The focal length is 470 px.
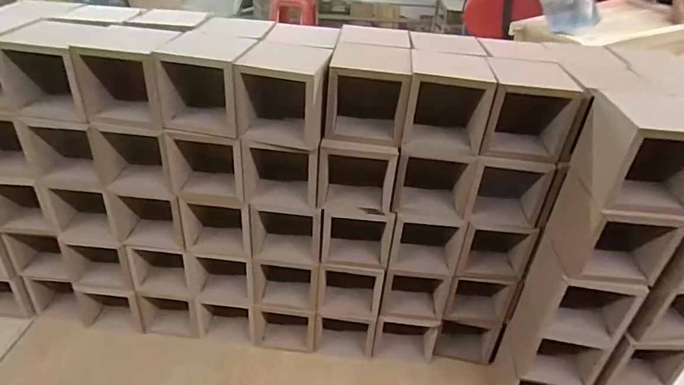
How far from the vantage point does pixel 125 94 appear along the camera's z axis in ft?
1.29

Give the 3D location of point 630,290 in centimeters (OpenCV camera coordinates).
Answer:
(21.5, 7.3, 34.8)

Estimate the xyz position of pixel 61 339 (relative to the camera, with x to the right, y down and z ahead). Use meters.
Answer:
(-0.291, 0.152, 0.482)

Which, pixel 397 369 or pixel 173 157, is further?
pixel 397 369

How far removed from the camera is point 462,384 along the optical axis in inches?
18.57

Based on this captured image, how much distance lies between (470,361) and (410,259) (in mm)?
142

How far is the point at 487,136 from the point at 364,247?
15.8 centimetres

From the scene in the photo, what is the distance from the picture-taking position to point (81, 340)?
47.9cm

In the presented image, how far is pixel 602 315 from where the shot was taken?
0.38 m

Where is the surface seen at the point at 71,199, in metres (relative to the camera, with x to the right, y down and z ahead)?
(-0.260, 0.007, 0.447)

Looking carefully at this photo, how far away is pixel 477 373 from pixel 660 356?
0.532ft

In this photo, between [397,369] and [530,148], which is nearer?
[530,148]

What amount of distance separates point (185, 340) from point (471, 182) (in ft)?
1.10

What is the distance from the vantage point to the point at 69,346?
1.548ft

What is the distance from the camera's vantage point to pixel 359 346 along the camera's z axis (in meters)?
0.49

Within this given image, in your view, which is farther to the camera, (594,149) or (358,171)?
(358,171)

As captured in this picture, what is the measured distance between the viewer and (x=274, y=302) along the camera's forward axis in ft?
1.53

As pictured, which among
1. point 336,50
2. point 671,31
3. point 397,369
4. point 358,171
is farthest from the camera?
point 671,31

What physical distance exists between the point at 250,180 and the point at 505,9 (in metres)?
1.00

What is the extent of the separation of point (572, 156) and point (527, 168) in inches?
1.31

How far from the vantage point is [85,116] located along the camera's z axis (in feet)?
1.20

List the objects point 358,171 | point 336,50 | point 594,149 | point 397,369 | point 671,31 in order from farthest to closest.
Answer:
1. point 671,31
2. point 397,369
3. point 358,171
4. point 336,50
5. point 594,149

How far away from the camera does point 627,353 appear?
1.249ft
